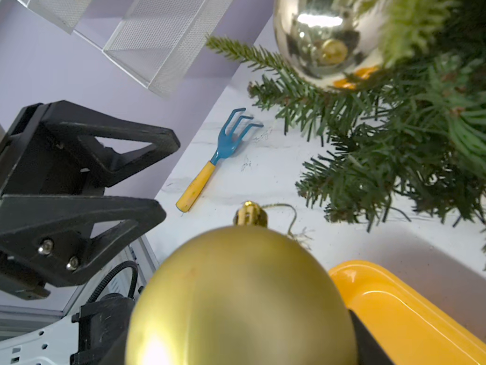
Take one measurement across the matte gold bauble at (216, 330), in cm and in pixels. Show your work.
Real size ~ 5.4 cm
Endpoints: (129, 330), (353, 330)
Size in pixels = 353 - 129 = 224 px
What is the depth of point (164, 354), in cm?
6.7
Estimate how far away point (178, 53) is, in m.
0.48
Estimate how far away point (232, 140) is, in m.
0.57
